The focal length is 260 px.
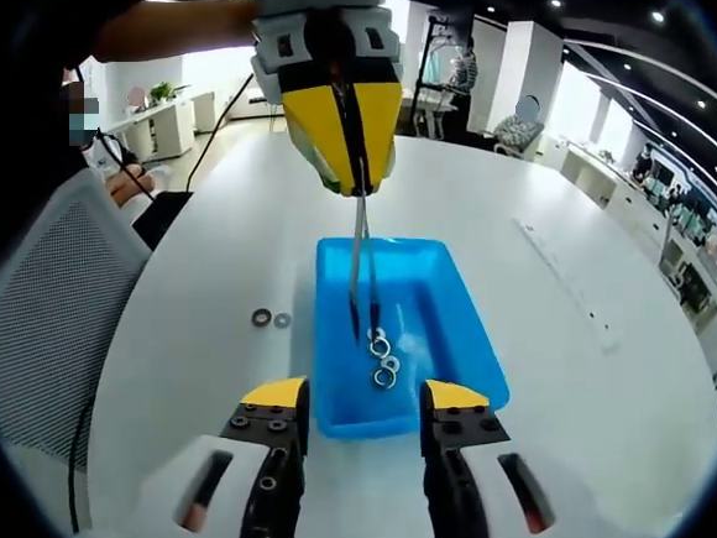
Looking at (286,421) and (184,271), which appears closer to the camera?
(286,421)

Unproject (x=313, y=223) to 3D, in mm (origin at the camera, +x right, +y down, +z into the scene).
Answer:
(-60, -61, 341)

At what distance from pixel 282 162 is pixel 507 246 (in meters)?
0.450

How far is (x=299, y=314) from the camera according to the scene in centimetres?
23.4

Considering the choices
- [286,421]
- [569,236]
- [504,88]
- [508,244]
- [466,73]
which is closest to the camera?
[286,421]

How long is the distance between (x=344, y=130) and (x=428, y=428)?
0.362 ft

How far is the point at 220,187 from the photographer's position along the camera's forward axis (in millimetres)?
403

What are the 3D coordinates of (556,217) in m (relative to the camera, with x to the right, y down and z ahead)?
(0.454, -0.118, 0.465)

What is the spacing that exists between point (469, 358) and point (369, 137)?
0.171 m

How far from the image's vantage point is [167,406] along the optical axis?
148mm

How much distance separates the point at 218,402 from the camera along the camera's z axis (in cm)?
16.3

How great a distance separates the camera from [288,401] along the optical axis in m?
0.086

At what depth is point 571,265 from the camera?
13.18 inches

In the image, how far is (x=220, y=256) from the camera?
0.279 metres

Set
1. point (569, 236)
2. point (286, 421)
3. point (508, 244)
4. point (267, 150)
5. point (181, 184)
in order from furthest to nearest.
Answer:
point (181, 184), point (267, 150), point (569, 236), point (508, 244), point (286, 421)

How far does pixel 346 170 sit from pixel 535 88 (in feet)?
14.820

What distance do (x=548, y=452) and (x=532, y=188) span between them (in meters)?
0.647

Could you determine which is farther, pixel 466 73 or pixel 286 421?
pixel 466 73

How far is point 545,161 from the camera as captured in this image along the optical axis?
2388 mm

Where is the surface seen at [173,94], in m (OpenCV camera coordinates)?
(-2.650, -2.437, 2.363)

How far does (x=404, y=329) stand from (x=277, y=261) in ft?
0.510

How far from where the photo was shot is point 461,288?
206mm

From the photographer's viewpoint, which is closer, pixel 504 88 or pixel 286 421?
pixel 286 421
